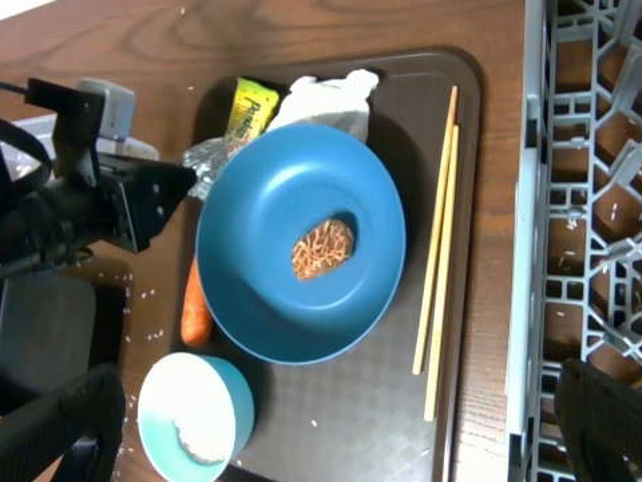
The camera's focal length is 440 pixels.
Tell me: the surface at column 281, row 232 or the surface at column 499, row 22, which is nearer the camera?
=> The surface at column 499, row 22
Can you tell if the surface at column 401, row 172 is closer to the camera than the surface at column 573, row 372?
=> Nope
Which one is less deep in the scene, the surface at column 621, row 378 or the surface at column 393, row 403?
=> The surface at column 621, row 378
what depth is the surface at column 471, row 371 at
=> 33.4 cm
